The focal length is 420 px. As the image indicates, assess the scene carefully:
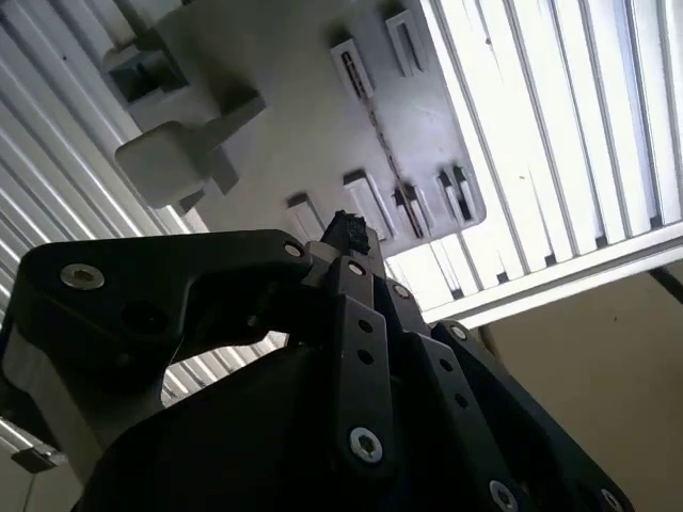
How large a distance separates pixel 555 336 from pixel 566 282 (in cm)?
92.1

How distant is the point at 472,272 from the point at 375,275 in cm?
25.0

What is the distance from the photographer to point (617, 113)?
0.28 meters

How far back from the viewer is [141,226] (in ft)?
1.15

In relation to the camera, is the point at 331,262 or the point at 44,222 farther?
the point at 44,222

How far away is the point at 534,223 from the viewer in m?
0.33

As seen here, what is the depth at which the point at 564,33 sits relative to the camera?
0.858 feet

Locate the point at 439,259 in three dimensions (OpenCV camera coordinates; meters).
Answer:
(0.082, 0.004, 0.349)

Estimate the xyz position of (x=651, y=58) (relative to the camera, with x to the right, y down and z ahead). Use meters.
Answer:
(0.197, -0.125, 0.265)

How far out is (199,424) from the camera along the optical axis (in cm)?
6.2

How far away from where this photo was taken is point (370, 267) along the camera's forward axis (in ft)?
0.43

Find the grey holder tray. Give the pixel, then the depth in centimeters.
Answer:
(267, 96), 28.5 centimeters

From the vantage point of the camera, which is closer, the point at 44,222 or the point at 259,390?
the point at 259,390

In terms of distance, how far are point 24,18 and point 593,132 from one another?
39.0 cm

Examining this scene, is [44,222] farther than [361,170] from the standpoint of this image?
Yes

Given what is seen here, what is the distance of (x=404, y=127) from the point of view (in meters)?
0.29

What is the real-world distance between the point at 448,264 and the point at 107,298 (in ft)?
1.02

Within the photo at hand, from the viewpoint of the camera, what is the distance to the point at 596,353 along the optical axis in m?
1.18
